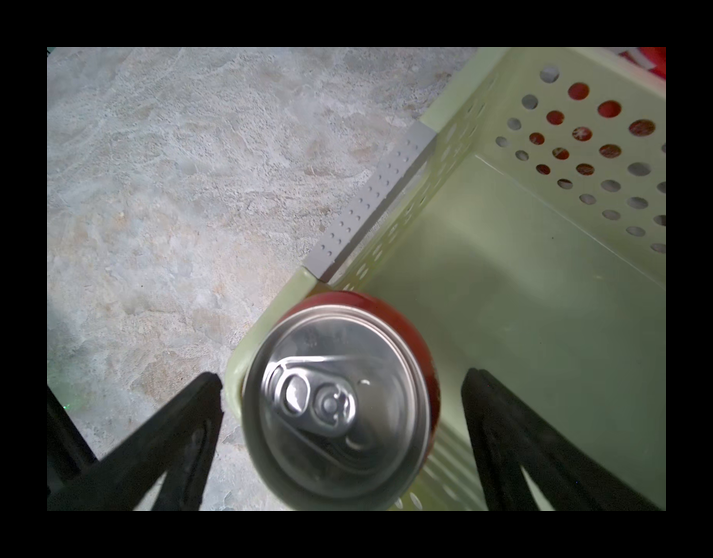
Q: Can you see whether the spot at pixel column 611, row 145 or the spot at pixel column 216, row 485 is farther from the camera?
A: spot at pixel column 216, row 485
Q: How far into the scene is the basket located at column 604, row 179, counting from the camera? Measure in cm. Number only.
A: 15.3
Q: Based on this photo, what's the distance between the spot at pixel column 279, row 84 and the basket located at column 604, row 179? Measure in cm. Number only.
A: 25.3
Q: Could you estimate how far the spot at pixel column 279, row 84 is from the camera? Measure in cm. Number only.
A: 23.7
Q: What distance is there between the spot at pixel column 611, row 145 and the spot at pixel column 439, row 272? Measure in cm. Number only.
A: 10.3
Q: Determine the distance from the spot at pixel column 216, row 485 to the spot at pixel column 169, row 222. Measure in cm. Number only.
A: 19.6
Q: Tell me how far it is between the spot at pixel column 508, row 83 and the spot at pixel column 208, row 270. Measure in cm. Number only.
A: 23.2
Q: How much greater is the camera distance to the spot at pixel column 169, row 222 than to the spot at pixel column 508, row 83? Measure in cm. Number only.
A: 6.9
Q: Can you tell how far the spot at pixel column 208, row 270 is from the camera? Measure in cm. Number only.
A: 20.6
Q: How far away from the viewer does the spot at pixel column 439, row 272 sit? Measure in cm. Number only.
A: 18.8
